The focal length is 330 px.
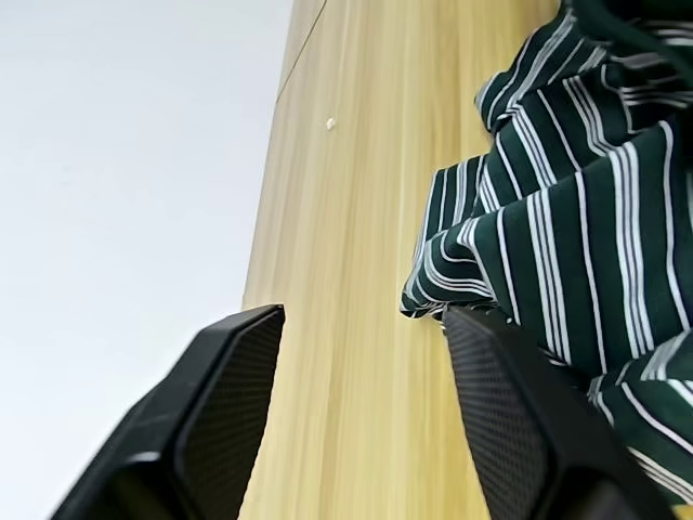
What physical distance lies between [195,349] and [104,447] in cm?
2.2

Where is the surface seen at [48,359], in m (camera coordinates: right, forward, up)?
(-0.560, 0.601, -0.142)

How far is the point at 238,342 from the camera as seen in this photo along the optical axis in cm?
7.0

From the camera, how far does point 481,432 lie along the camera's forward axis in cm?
7.5

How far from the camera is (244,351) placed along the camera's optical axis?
72 millimetres

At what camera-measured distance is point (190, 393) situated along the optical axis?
0.058 meters

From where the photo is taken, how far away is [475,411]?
0.078m

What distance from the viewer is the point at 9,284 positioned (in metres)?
0.590

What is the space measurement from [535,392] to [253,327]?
0.059 metres

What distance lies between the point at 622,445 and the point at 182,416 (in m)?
0.070

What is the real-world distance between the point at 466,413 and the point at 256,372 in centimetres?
5.5

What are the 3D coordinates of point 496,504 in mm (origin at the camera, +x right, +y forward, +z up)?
(30, 67, -46)

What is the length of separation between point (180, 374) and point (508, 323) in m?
0.071

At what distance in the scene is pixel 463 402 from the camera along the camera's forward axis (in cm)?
8.8

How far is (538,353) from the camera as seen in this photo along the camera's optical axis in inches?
2.59

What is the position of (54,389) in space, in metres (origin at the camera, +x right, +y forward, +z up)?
(-0.547, 0.599, -0.197)

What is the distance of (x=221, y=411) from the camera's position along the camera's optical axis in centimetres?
6.2
